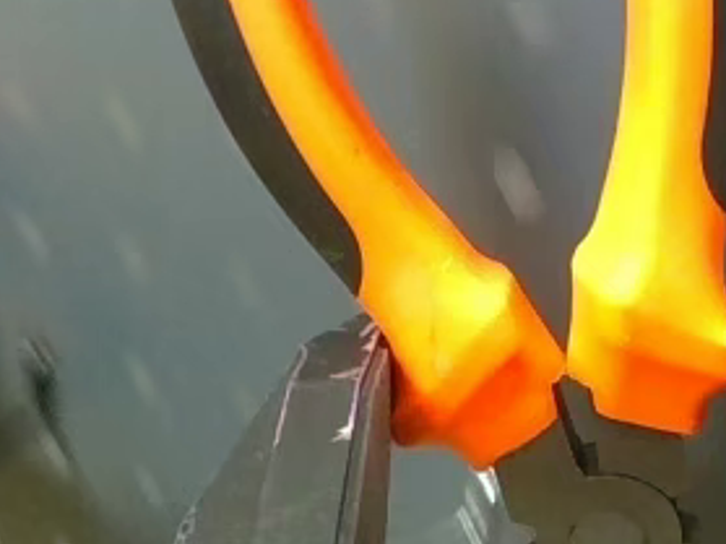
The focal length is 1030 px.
From where the camera is, is the spot at [141, 102] the more distant one compared to the spot at [243, 22]? Return a boolean. true
how far away is the spot at [300, 170] from the spot at [243, 22] 1.7 cm
Give the depth of the spot at [300, 170] relative to the camera. 11.8 cm
Which is at a greater distance from the camera, the spot at [407, 295] or the spot at [94, 287]? the spot at [94, 287]
How far away from the viewer does the spot at [500, 376] sit? 12.6 cm
How far into the scene is the spot at [183, 6], counting from the camera? 11.5 cm
